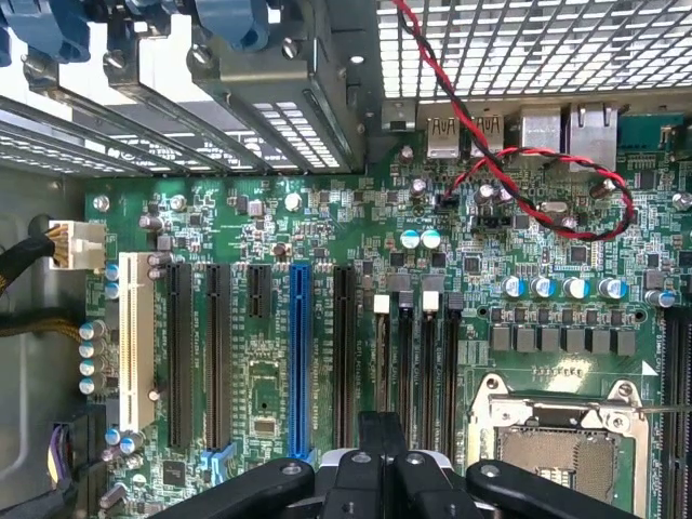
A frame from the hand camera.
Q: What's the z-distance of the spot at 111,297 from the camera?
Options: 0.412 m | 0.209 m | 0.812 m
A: 0.209 m
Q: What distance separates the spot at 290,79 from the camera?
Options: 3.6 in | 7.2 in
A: 3.6 in
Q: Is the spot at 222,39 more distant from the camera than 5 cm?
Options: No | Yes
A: Yes
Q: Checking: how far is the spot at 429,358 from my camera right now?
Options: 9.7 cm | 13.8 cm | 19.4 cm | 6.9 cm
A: 19.4 cm
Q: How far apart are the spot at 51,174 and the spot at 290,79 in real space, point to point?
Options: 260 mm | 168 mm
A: 168 mm
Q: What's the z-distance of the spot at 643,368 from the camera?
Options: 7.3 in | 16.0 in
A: 7.3 in
